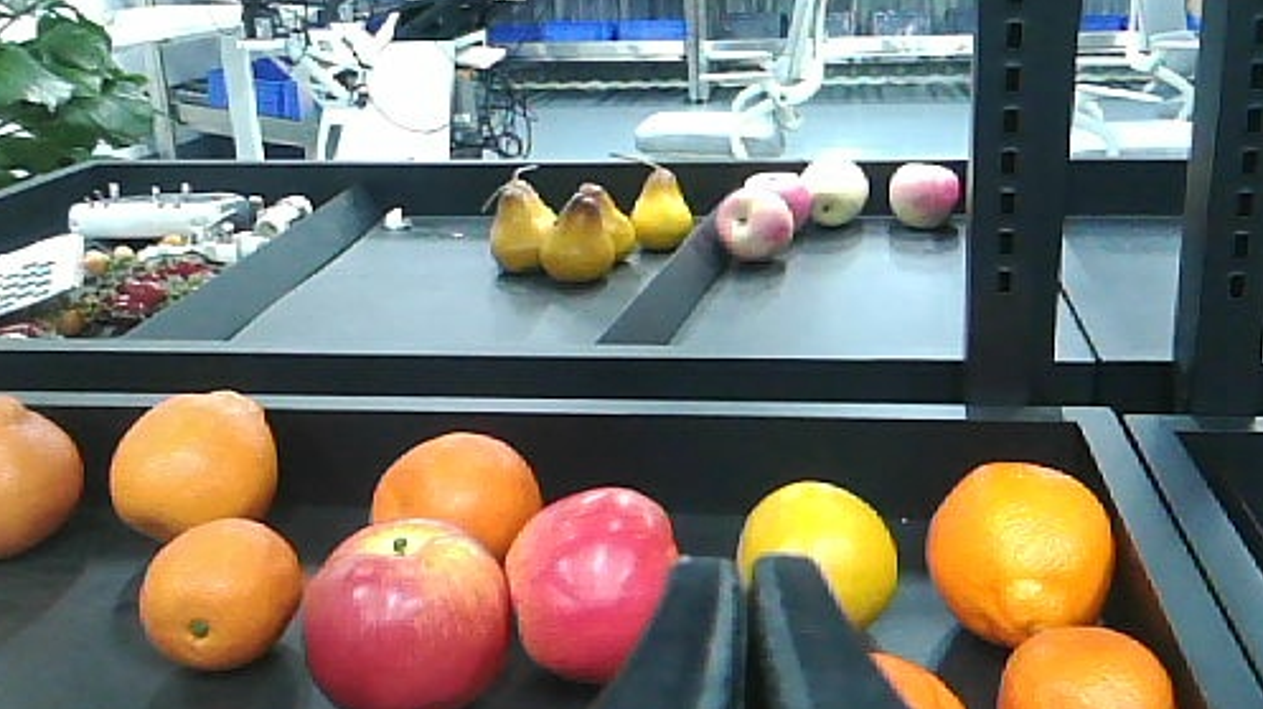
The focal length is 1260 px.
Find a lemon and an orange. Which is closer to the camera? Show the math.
Lemon: pixel (822, 522), depth ≈ 62.7 cm
Orange: pixel (3, 466), depth ≈ 73.7 cm
Compare the depths: 62.7 < 73.7
Answer: lemon
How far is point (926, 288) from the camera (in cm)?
125.1
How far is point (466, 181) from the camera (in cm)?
156.0
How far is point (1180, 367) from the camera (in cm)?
80.3
